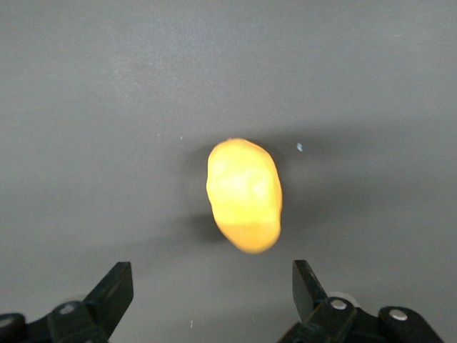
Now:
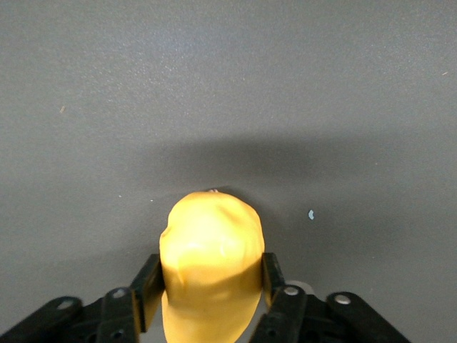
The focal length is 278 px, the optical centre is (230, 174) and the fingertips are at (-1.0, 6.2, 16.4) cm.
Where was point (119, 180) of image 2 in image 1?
[157, 122]
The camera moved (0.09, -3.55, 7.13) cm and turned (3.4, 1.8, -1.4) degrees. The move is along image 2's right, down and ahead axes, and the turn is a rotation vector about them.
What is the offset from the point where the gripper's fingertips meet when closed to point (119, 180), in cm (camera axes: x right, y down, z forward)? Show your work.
Same point in image 1: (157, 122)
Lens distortion: small
With the camera's turn undone = (157, 122) rotated by (-3.4, -1.8, 1.4) degrees = (149, 137)
Parallax in y = 137 - 180 = -43 px
Pixels from centre = 137 - 174 = -37 px
Depth = (focal length * move down - pixels from centre * move ahead) / parallax = (278 * (-3.55) - (-37) * 7.13) / (-43) = (-986.9 - (-263.81)) / (-43) = -723.09 / (-43) = 16.8 cm
Right of the camera = (x - centre x) * depth / focal length = (119 - 230) * 16.8 / 278 = -6.7 cm
Down from the camera = (y - centre y) * depth / focal length = (180 - 174) * 16.8 / 278 = 0.4 cm
From the fingertips = (right, down, depth) - fingertips = (-6.7, 0.4, 16.8) - (-1.0, 6.2, 16.4) = (-5.7, -5.8, 0.4) cm
Between the fingers? no
